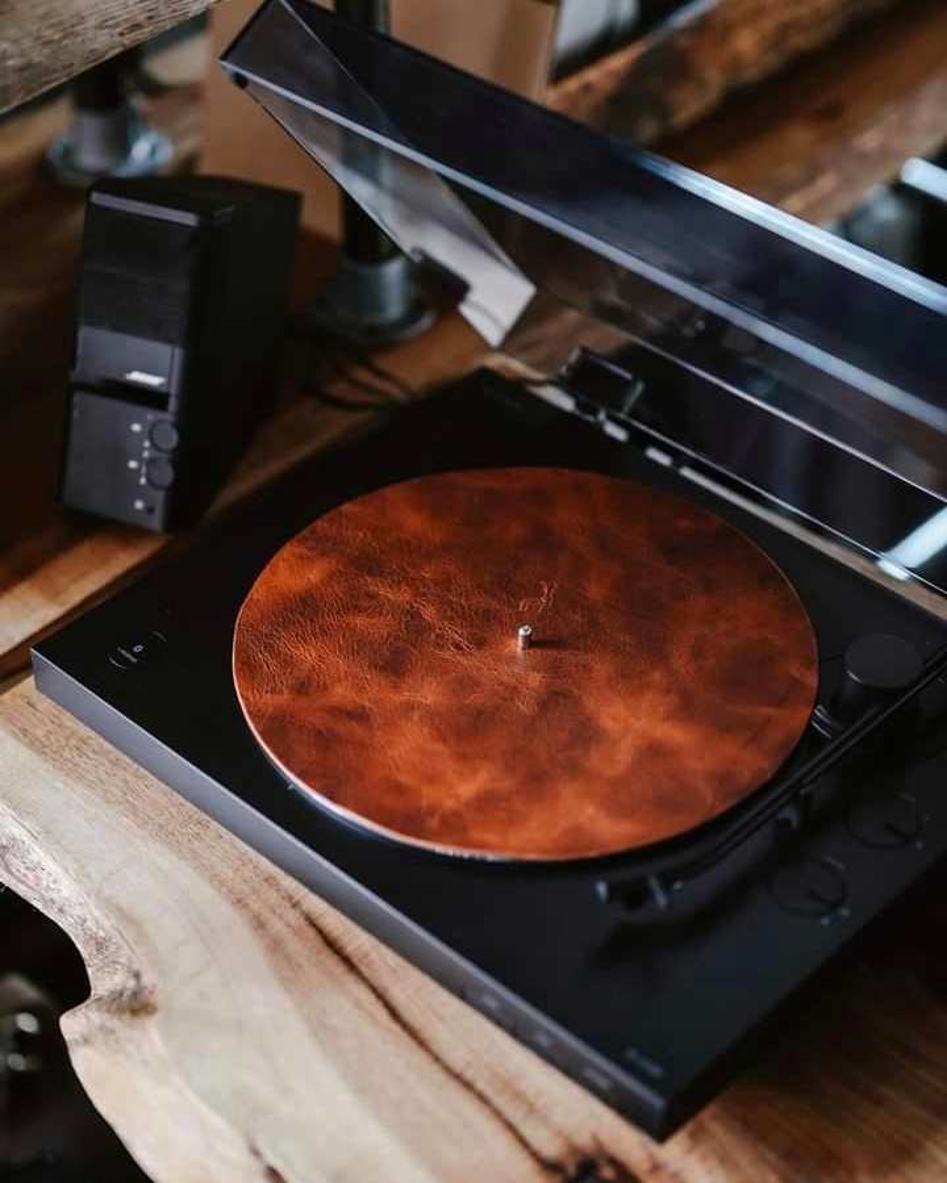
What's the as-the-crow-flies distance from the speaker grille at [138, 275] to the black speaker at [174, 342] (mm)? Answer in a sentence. Measured point to point, the speaker grille at [138, 275] and the black speaker at [174, 342] are 42 mm apart.
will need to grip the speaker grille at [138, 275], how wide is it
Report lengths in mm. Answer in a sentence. From the image, the width of the speaker grille at [138, 275] is estimated at 73 mm.
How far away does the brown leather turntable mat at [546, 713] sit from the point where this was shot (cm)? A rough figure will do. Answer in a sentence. Along the camera's viewing axis, the brown leather turntable mat at [546, 713] is 133 cm out.
